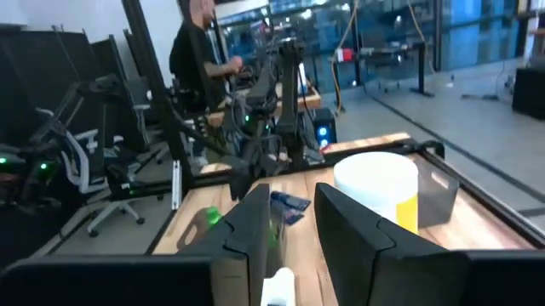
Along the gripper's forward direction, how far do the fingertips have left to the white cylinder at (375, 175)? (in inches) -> 8.8 inches
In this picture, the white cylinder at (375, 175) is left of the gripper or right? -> Right
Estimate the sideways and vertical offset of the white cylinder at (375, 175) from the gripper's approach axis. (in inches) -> Right 4.8 inches and down 3.8 inches
